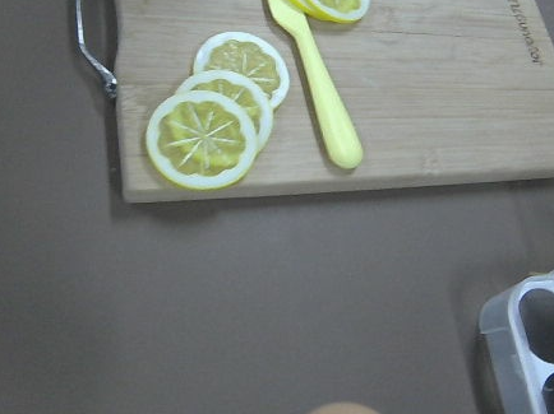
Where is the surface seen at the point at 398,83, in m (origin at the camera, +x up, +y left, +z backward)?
(0.085, -0.084, -0.404)

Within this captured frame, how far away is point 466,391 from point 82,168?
0.814 ft

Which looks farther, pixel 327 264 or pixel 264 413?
pixel 327 264

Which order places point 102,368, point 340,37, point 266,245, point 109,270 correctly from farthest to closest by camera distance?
point 340,37
point 266,245
point 109,270
point 102,368

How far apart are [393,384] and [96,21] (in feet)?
0.897

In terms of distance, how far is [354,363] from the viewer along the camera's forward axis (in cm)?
32.7

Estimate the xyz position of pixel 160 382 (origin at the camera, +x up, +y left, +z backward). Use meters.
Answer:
(-0.085, 0.056, -0.290)

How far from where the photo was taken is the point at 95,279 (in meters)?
0.300

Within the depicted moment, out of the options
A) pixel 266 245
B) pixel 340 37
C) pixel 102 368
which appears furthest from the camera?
pixel 340 37

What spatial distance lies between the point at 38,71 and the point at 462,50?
0.296 metres

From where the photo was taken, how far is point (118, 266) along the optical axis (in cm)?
30.6

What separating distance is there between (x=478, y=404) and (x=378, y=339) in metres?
0.069

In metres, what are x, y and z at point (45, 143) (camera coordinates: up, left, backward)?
(0.034, 0.123, -0.320)

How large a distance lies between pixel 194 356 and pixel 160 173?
0.093 metres

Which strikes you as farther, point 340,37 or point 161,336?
point 340,37

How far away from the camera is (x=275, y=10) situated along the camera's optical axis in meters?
0.382

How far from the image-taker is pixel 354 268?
13.98 inches

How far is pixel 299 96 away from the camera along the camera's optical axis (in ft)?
1.201

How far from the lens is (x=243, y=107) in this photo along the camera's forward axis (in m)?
0.327

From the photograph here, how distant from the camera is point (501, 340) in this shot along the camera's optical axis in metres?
0.328

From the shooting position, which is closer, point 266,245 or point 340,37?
point 266,245

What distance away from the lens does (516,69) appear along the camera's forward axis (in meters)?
0.451

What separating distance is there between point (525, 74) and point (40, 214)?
361 millimetres
